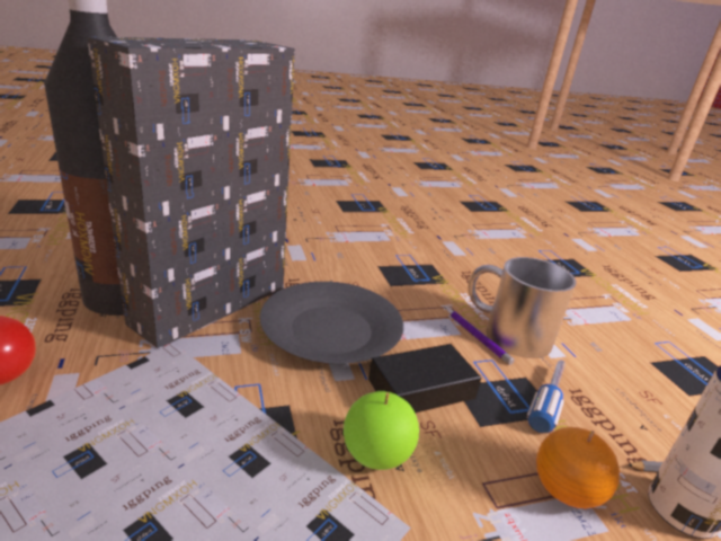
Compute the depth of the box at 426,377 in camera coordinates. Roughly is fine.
19 inches.
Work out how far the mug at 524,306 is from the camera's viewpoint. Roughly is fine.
21 inches.
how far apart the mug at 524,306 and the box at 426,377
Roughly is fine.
6 inches.
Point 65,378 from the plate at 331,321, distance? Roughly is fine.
10 inches.
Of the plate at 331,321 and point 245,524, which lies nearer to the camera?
Point 245,524.
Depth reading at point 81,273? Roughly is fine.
21 inches.
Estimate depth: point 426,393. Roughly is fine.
18 inches.
